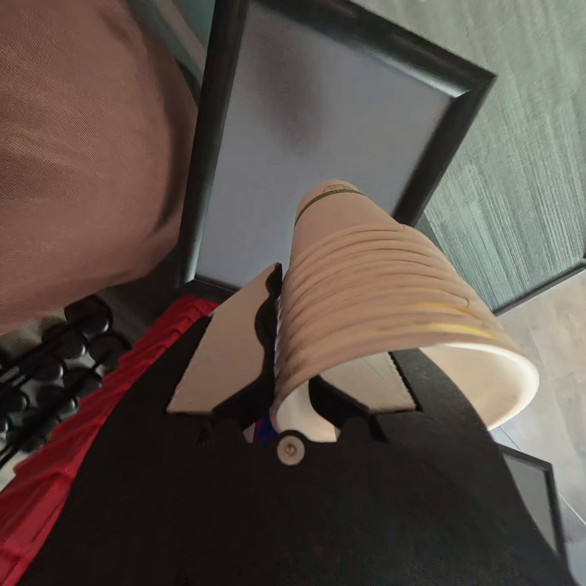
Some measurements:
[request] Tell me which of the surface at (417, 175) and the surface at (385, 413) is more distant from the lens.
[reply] the surface at (417, 175)
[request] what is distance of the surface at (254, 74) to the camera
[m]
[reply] 0.223 m
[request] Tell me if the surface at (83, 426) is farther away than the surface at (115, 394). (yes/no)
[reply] no
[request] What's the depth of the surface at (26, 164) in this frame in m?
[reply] 0.176 m
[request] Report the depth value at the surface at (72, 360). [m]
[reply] 1.543 m
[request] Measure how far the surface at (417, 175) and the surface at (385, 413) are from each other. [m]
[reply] 0.268 m
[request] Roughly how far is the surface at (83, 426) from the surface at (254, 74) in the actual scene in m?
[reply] 0.663 m
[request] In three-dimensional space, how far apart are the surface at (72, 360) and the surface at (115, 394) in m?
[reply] 1.382 m
